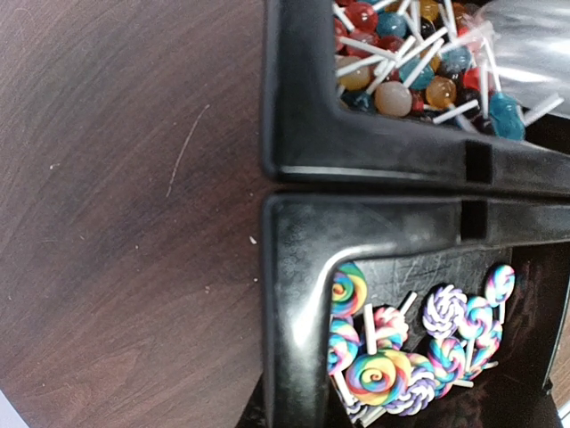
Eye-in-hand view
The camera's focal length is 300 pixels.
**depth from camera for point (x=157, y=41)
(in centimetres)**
about 14.7 cm

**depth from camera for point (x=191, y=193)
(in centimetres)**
about 15.6 cm

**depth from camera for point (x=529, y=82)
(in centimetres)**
about 11.8 cm

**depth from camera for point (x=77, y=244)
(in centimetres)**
about 16.3 cm

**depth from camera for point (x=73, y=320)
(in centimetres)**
about 17.1 cm

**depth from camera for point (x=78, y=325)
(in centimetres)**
about 17.1 cm

